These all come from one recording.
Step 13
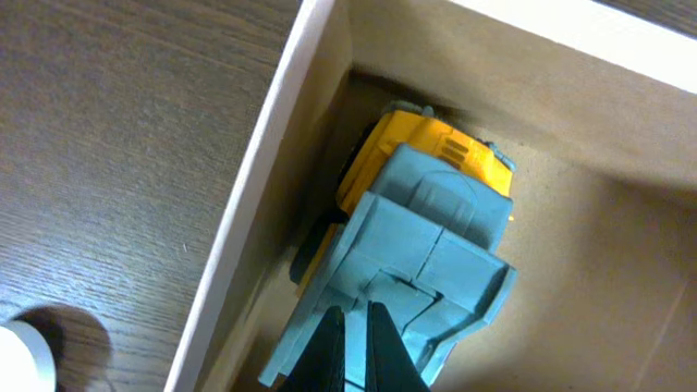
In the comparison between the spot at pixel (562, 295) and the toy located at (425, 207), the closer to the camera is the toy located at (425, 207).
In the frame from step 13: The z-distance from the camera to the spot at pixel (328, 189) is 16.8 cm.
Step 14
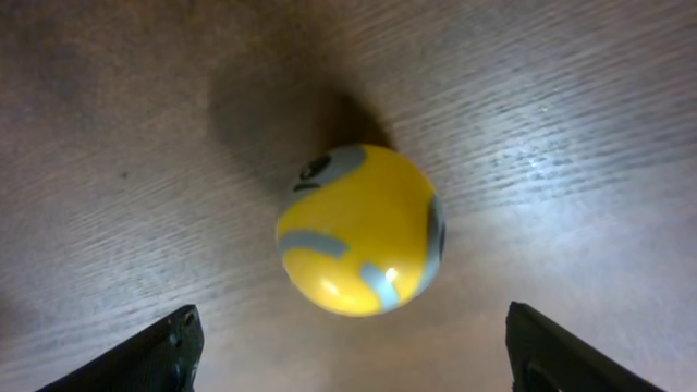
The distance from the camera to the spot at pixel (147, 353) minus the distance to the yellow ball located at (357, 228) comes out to -2.8 cm.
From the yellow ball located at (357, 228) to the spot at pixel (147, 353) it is 5.6 cm.
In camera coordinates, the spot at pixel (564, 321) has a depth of 21.2 cm.
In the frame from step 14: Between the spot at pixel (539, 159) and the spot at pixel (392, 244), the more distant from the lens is the spot at pixel (539, 159).
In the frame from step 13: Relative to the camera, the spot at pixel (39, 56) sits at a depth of 17.0 cm.
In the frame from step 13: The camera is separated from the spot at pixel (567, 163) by 16.5 cm.
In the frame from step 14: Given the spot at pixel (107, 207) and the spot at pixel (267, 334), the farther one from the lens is the spot at pixel (267, 334).
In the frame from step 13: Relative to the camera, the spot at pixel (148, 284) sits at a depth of 17.5 cm.
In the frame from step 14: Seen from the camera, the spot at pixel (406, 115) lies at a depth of 13.3 cm.
